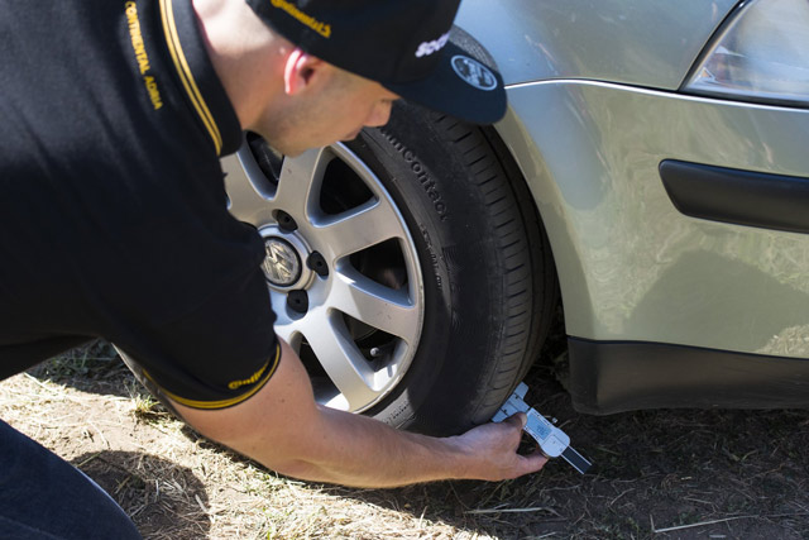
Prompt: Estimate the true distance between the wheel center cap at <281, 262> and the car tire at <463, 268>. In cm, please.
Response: Roughly 31 cm.

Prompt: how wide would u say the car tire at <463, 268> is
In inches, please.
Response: The car tire at <463, 268>: about 7 in.

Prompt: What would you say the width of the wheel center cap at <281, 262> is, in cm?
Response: Close to 8 cm.

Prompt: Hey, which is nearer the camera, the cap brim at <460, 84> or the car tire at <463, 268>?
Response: Looks like the cap brim.

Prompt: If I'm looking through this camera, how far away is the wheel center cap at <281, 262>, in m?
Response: Approximately 2.08 m.

